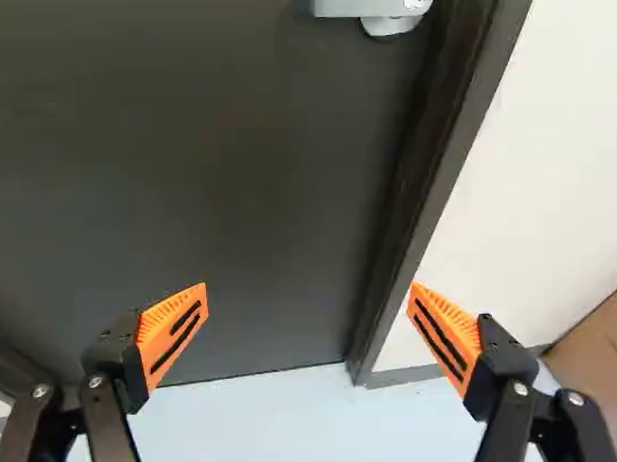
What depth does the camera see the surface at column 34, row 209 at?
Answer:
roughly 41.6cm
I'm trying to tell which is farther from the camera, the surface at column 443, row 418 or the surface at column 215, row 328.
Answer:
the surface at column 443, row 418
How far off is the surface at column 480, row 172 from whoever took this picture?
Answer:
roughly 43.1cm
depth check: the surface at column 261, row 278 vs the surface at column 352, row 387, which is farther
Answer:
the surface at column 352, row 387
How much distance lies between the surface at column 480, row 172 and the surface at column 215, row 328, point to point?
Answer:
roughly 69.5cm
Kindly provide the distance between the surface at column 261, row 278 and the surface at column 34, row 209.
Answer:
roughly 42.2cm
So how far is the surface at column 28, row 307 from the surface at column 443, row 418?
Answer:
roughly 115.2cm
